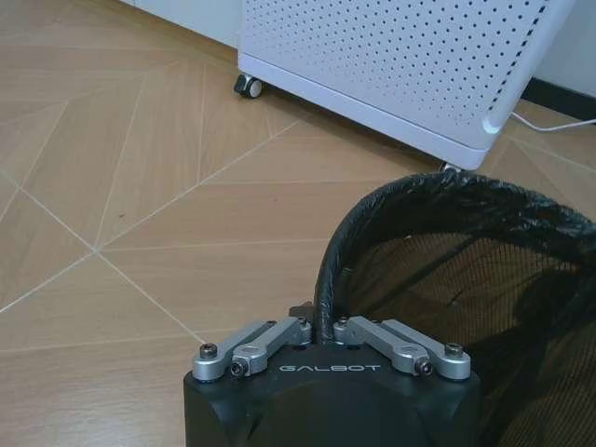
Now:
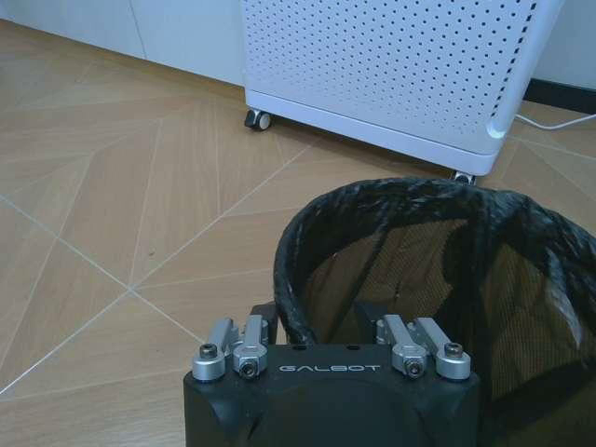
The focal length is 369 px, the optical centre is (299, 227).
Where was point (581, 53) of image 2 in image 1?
[584, 56]
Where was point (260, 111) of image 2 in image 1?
[252, 77]
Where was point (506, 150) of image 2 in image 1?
[496, 147]
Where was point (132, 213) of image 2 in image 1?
[105, 170]
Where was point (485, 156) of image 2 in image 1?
[477, 151]
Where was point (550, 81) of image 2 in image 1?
[549, 82]
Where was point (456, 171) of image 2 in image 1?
[446, 163]
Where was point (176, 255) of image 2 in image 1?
[148, 219]
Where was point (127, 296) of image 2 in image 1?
[91, 258]
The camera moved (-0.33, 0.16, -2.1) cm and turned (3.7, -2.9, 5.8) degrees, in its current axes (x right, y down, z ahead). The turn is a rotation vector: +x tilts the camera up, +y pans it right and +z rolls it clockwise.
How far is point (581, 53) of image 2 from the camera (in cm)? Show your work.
In image 1: (584, 56)
Lens distortion: small
Corrected for the turn = (584, 56) rotated by (-3.7, 2.9, -5.8) degrees = (588, 49)
Disparity in x = 588 - 581 = 7 px, too small to triangulate
Depth by eye ~ 89.9 cm
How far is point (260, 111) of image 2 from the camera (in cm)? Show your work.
In image 1: (252, 77)
Lens distortion: small
Corrected for the turn = (252, 77) rotated by (-3.7, 2.9, -5.8) degrees = (258, 109)
Disparity in x = 258 - 260 = -2 px, too small to triangulate
Depth by eye ~ 88.0 cm
